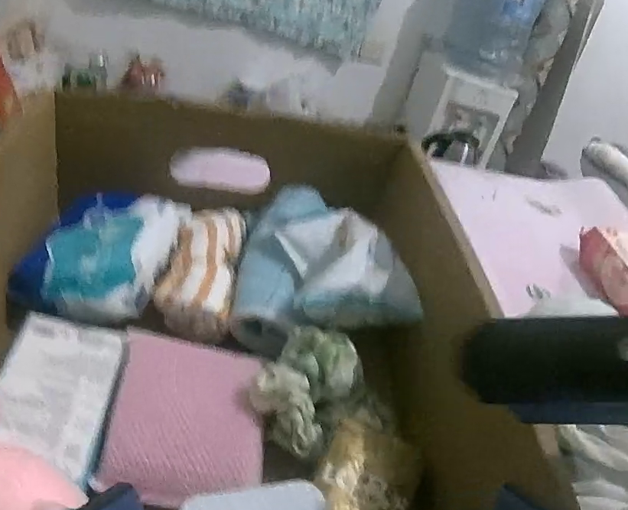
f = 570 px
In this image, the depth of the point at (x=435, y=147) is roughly 65.8in.
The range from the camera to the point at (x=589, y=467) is 9.1in.
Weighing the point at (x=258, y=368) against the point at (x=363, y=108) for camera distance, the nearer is the point at (x=258, y=368).
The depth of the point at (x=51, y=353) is 11.0in.
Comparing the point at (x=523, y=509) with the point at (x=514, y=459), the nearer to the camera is the point at (x=523, y=509).
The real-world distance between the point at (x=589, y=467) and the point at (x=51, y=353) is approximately 11.0in.
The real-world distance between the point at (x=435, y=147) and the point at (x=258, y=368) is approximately 58.4in.
